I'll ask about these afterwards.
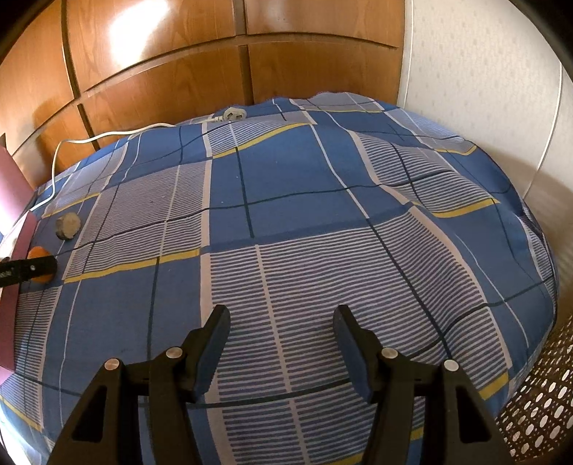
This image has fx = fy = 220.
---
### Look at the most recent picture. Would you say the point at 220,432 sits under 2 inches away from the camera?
no

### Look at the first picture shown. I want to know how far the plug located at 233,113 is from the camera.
about 12 inches

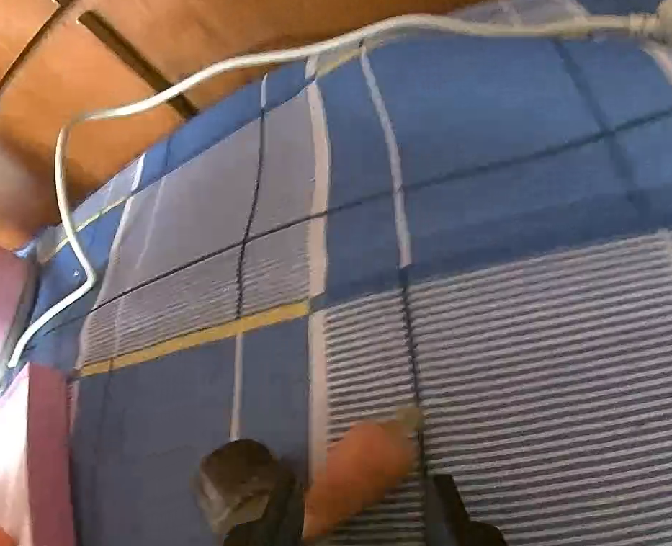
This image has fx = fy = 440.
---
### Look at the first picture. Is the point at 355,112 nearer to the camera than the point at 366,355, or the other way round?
the point at 366,355

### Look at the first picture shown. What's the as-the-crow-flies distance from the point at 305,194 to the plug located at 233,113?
about 9 inches

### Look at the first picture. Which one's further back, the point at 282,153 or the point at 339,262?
the point at 282,153

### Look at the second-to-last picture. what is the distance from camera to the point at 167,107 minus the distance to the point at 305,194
about 7 inches

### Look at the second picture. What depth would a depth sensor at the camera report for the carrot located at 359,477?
about 5 inches

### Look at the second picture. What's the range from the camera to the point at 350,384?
about 6 inches

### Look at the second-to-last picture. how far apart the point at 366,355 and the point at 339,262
about 3 inches

